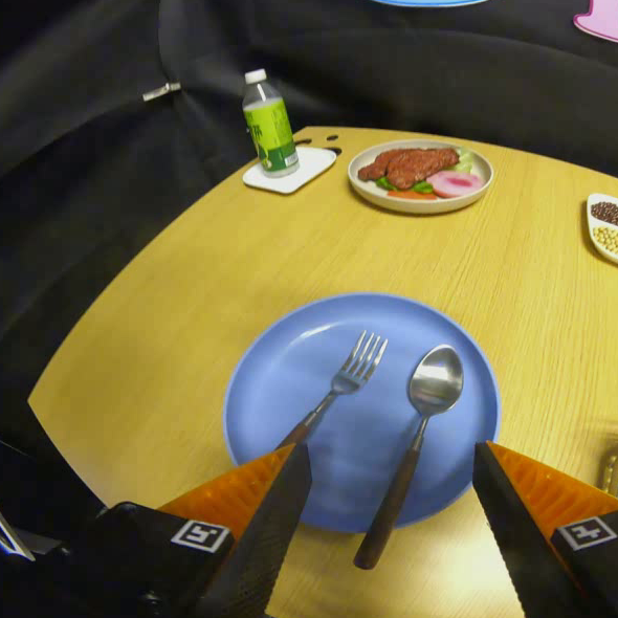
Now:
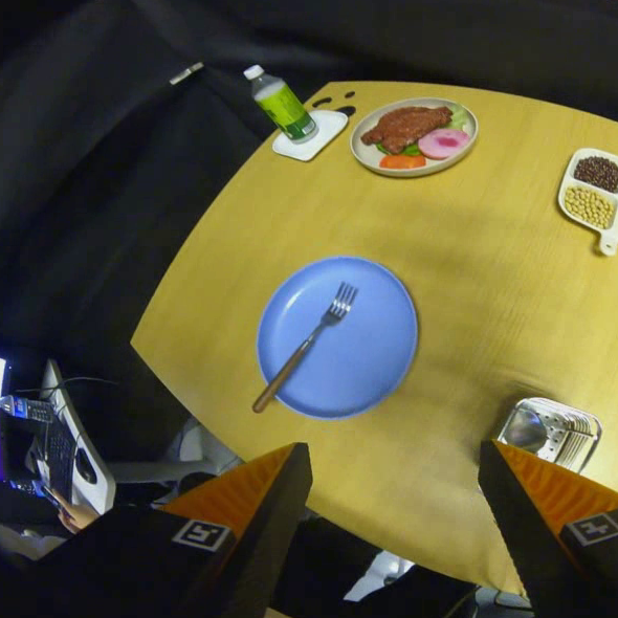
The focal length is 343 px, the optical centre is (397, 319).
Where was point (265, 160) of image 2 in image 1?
[232, 193]
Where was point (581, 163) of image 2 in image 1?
[596, 207]
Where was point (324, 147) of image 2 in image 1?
[309, 181]
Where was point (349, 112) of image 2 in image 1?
[336, 151]
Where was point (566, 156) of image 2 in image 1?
[578, 200]
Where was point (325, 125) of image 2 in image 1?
[309, 160]
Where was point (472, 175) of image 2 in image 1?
[493, 214]
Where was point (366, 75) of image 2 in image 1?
[347, 122]
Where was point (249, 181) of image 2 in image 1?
[211, 211]
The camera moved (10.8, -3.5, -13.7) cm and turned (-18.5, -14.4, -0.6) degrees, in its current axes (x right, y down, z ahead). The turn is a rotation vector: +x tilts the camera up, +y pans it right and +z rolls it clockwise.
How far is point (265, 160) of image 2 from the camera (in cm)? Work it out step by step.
In image 1: (232, 193)
Lens distortion: too large to triangulate
Depth by eye: about 56.5 cm
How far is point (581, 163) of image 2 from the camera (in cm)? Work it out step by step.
In image 1: (596, 207)
Lens distortion: too large to triangulate
Depth by eye: about 38.3 cm
